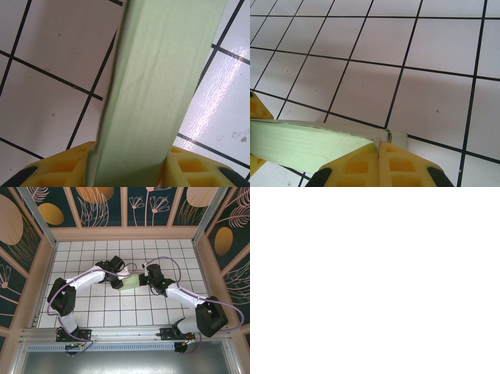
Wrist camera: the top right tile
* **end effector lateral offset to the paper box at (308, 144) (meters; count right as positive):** -0.054
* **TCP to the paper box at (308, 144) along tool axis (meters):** 0.023
